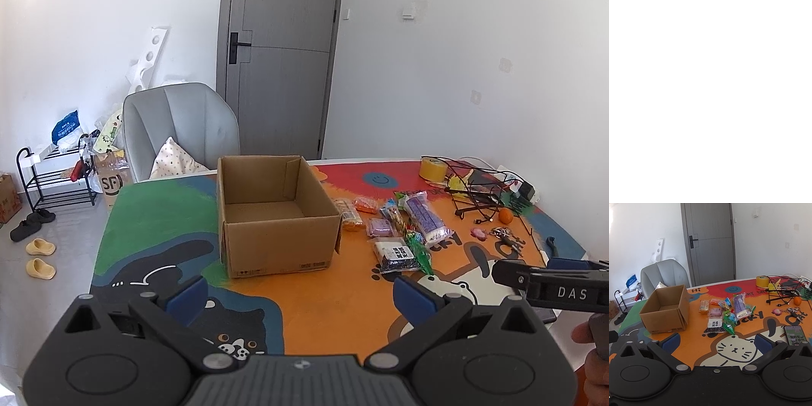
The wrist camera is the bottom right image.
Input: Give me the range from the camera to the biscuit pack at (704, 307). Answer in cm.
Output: 49 cm
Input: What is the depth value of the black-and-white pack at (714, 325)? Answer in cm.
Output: 37 cm
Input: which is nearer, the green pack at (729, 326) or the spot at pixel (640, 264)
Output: the green pack at (729, 326)
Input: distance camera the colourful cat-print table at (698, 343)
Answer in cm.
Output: 36 cm
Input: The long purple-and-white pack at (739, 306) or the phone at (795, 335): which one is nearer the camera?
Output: the phone
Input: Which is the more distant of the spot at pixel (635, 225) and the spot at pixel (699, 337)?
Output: the spot at pixel (635, 225)
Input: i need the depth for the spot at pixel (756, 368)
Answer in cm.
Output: 5 cm
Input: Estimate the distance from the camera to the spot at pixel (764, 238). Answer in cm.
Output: 103 cm
